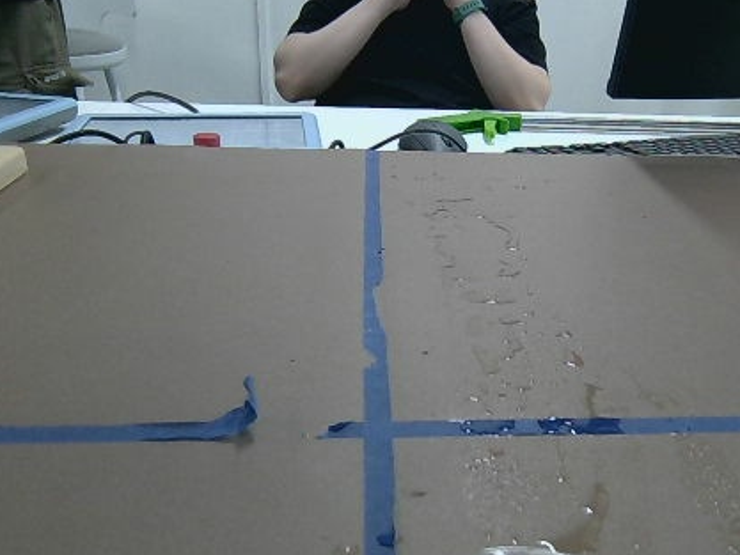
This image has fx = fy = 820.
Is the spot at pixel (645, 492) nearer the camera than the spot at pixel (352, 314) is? yep
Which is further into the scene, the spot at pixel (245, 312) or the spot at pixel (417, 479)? spot at pixel (245, 312)
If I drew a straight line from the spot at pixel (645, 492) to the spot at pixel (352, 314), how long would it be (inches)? 6.5
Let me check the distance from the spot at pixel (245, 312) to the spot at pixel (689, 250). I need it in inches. 10.1
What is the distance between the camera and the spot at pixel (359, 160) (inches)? 24.8
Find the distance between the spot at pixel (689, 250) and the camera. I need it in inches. 18.2
